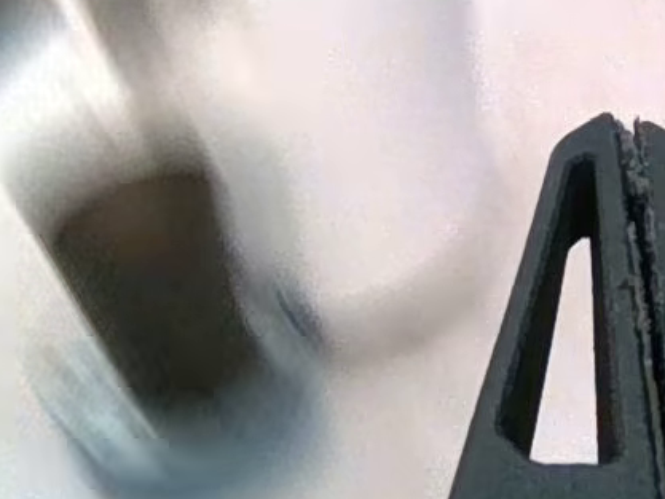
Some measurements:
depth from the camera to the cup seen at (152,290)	0.45 m
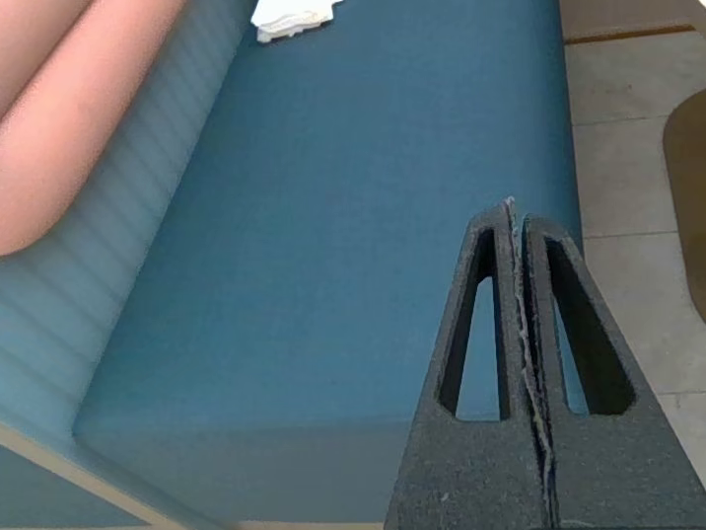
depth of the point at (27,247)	0.69 m
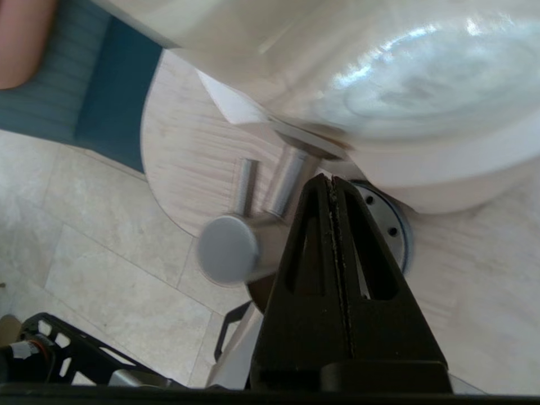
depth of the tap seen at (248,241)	0.12 m
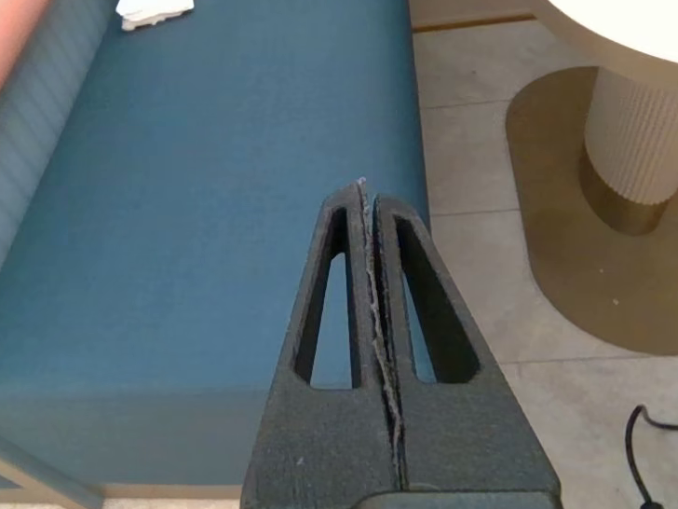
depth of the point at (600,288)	1.05 m
